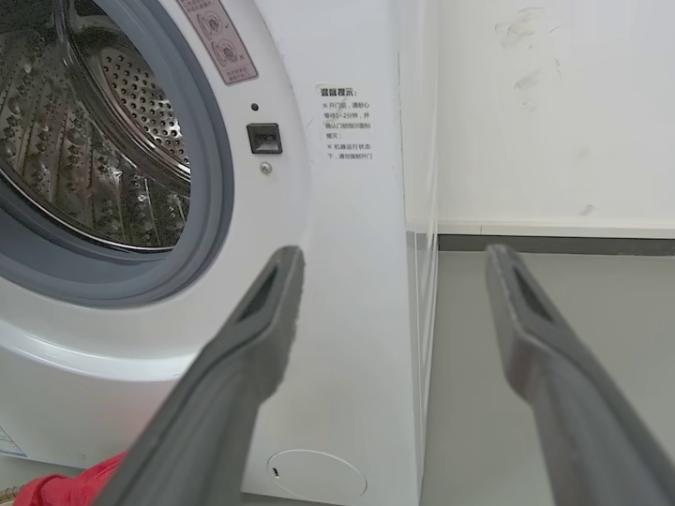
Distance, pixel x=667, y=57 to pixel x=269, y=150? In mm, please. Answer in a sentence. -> Measured point to point, pixel x=667, y=57 and pixel x=269, y=150 are 751 millimetres apart.
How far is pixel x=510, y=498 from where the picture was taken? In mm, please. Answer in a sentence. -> Relative to the camera, pixel x=510, y=498 sits at a depth of 568 millimetres.
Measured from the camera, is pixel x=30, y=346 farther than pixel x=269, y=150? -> Yes
